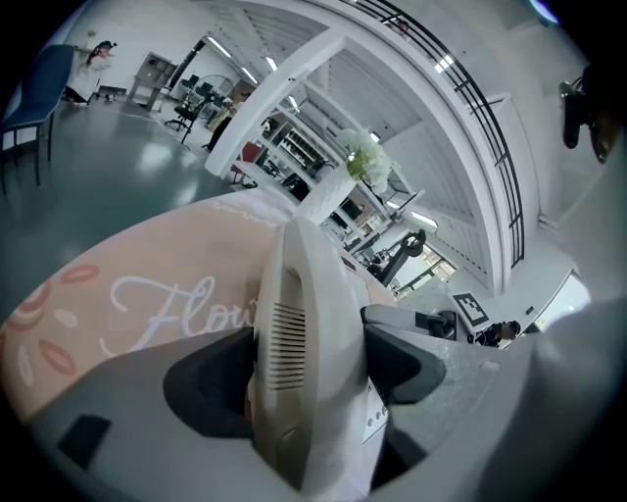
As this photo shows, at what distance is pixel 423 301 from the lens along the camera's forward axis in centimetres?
284.3

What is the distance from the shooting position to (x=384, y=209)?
5.137 ft

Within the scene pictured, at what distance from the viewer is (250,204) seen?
268mm

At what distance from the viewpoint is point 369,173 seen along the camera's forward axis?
257 mm

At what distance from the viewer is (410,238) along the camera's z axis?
904mm

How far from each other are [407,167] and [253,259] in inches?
150.01

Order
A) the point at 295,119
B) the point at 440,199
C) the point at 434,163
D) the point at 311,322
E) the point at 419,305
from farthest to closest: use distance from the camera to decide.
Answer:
1. the point at 419,305
2. the point at 440,199
3. the point at 434,163
4. the point at 295,119
5. the point at 311,322

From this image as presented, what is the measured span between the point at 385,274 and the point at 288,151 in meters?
6.179

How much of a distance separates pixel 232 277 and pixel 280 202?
306 millimetres

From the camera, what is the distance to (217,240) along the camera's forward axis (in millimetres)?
156

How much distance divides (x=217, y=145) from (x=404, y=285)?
5.368 m

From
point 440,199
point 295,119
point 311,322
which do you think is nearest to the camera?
point 311,322

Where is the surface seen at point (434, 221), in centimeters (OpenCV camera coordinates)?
(278.1, -68.1, 272.4)

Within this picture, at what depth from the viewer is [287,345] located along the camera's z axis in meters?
0.076

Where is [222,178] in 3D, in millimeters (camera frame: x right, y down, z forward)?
(-1147, -945, 1648)

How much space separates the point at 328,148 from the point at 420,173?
7.760 feet

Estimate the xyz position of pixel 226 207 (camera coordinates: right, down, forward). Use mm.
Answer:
(-132, -69, 209)

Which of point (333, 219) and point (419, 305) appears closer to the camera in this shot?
point (333, 219)

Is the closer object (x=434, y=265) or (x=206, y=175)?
(x=206, y=175)

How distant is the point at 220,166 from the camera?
1460 mm

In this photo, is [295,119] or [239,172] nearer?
[295,119]

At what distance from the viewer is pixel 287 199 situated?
469 mm

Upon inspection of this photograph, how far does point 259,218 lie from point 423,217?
4070 millimetres
